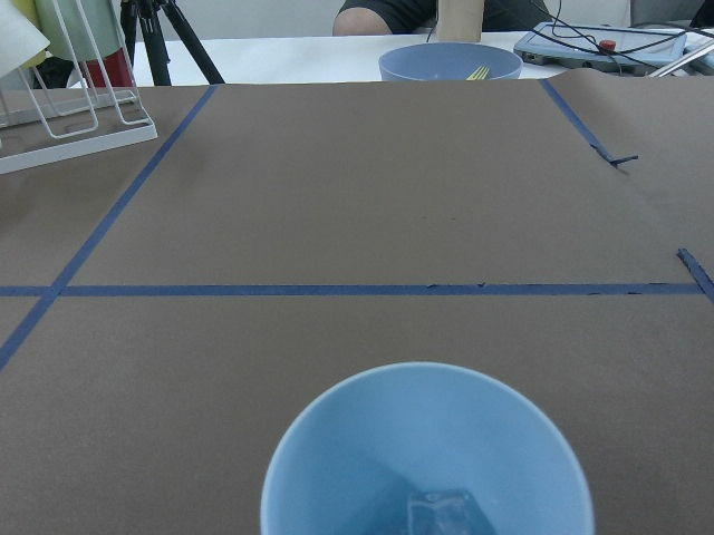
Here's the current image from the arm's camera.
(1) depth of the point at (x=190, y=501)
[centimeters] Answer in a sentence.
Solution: Relative to the camera, the point at (x=190, y=501) sits at a depth of 22 centimeters.
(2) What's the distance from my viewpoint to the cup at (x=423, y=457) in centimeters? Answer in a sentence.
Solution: From the look of it, the cup at (x=423, y=457) is 17 centimeters from the camera.
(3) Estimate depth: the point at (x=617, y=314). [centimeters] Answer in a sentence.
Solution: The point at (x=617, y=314) appears at a camera distance of 30 centimeters.
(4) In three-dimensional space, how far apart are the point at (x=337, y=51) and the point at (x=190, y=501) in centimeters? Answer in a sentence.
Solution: Measured in 3D, the distance from the point at (x=337, y=51) to the point at (x=190, y=501) is 107 centimeters.
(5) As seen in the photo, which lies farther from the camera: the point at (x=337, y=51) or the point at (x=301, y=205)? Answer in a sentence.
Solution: Between the point at (x=337, y=51) and the point at (x=301, y=205), the greater distance from the camera belongs to the point at (x=337, y=51).
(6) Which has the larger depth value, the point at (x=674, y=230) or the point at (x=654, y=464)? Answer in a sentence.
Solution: From the camera's viewpoint, the farther of the point at (x=674, y=230) and the point at (x=654, y=464) is the point at (x=674, y=230).
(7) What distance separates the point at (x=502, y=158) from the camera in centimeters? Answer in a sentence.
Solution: The point at (x=502, y=158) is at a depth of 46 centimeters.
